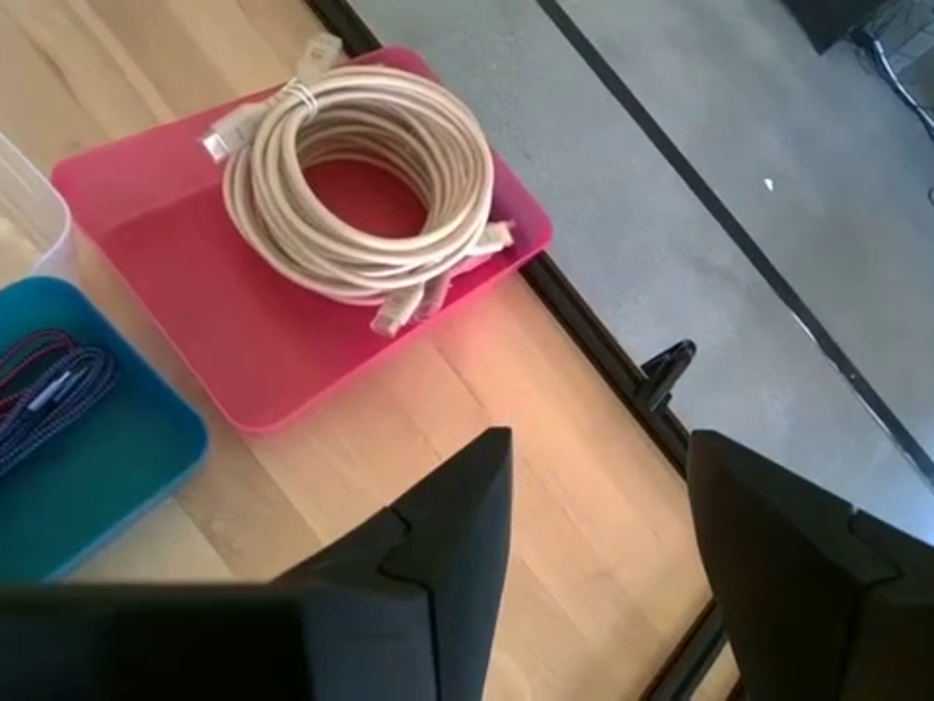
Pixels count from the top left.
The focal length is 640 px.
Which way is the teal bin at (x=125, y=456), left or right of the gripper jaws?
Answer:
Left
gripper pushed 100 millimeters where it points... still short of the pink tray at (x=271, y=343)?
Answer:
Yes
Should you shift left or right to be lined up with the pink tray?
Answer:
Left
